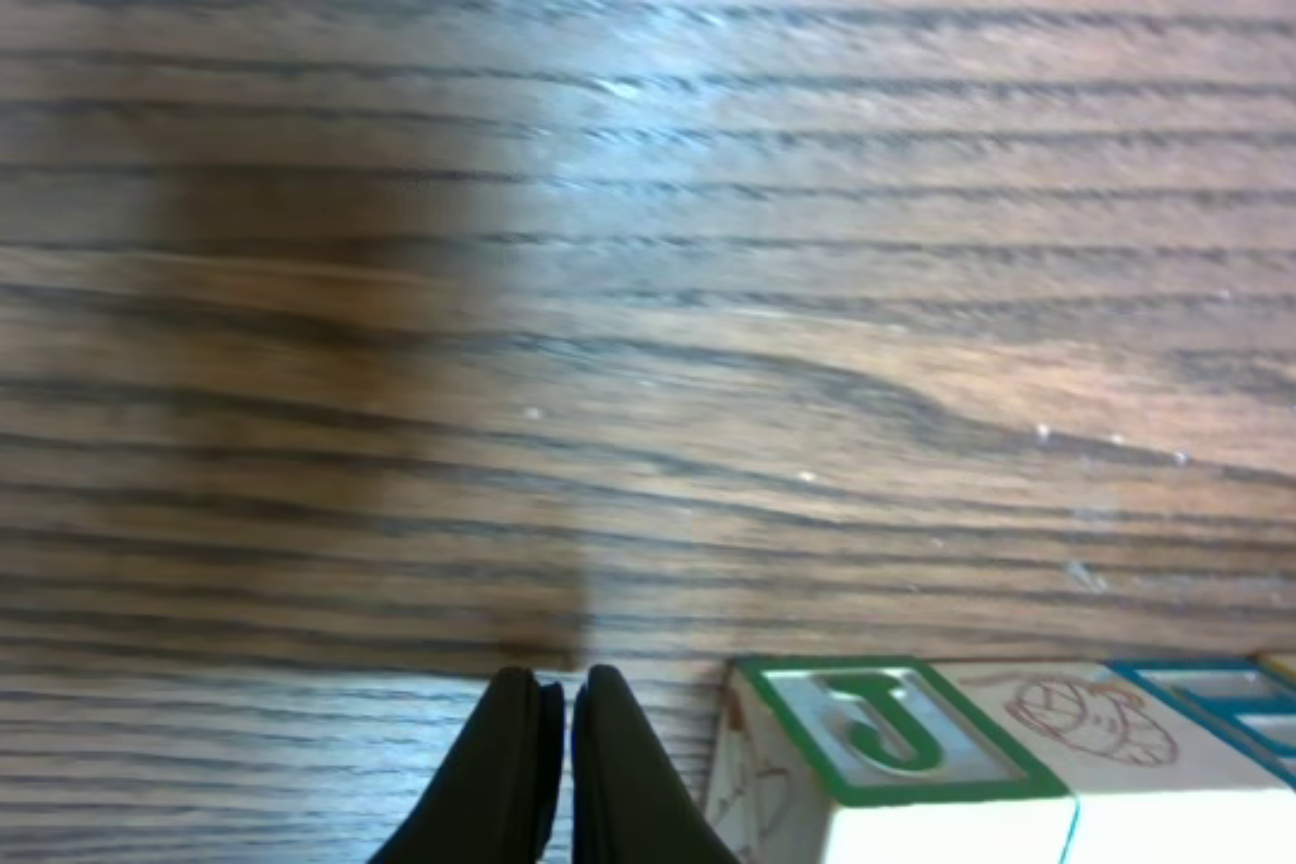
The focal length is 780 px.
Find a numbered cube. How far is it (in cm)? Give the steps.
Location: (870, 771)
Edge pixels: (716, 760), (1035, 760)
Apparent size = 1035 − 716 = 319 px
Real size ≈ 3.9 cm
Distance from the camera = focal length × real size / apparent size = 780 × 3.9 / 319 = 9.5 cm
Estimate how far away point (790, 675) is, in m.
0.106
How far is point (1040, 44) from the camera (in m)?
0.093
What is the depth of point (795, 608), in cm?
10.8
